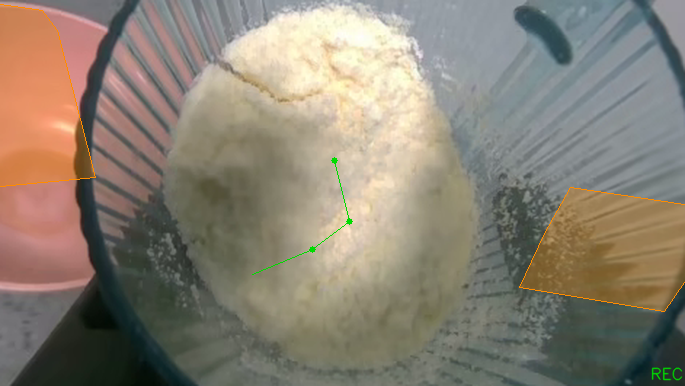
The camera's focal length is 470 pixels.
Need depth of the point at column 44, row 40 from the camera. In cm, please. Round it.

24

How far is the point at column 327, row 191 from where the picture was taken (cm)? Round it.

11

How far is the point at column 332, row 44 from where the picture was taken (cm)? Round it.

11

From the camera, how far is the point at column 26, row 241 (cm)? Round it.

24

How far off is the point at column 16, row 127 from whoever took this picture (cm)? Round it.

25

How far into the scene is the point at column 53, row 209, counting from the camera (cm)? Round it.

25

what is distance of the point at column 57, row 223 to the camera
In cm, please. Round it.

25

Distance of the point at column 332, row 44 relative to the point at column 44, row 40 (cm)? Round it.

21

